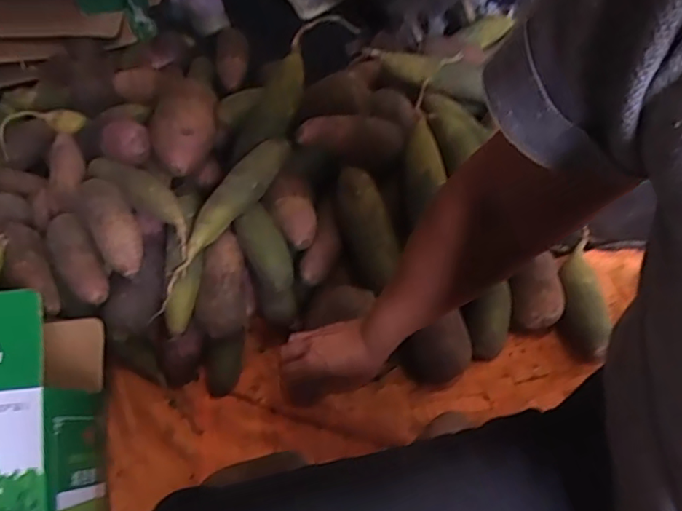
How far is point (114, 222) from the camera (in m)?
0.709
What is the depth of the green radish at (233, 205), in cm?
75.5
